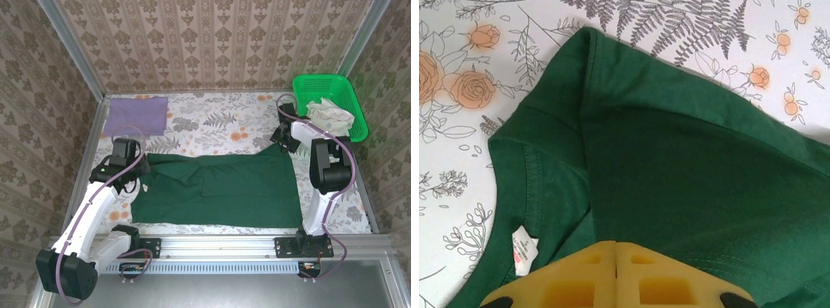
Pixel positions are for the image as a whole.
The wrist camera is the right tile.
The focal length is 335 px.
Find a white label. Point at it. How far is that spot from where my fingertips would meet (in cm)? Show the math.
Where the fingertips would meet: pixel (616, 257), depth ≈ 9.4 cm
White label: pixel (523, 250), depth ≈ 22.1 cm
Forward = object depth − fingertip depth = 22.1 − 9.4 = 12.7 cm
Right of the fingertips ≈ -5.9 cm
Down from the fingertips ≈ 4.2 cm
Straight-line distance = √(forward² + right² + down²) = √(12.7² + (-5.9)² + 4.2²) = 14.6 cm
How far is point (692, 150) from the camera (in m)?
0.234
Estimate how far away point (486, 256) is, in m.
0.217
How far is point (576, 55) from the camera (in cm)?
24.0
